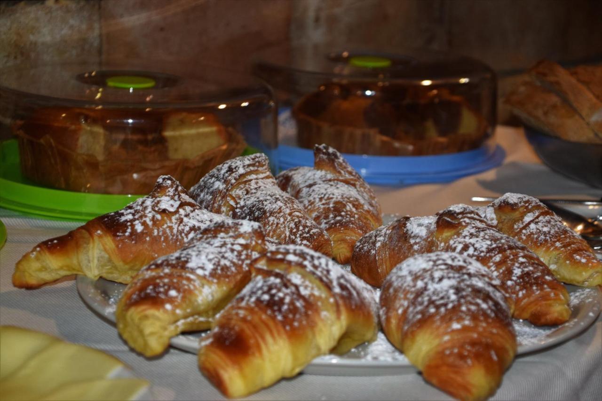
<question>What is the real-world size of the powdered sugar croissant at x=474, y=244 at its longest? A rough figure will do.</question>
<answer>16 cm</answer>
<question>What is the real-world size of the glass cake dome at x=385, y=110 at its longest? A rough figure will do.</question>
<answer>29 cm</answer>
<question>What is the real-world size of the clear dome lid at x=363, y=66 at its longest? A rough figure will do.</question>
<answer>30 cm</answer>
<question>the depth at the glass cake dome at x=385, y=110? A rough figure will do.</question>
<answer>118 cm</answer>
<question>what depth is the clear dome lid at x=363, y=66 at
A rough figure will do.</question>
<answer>126 cm</answer>
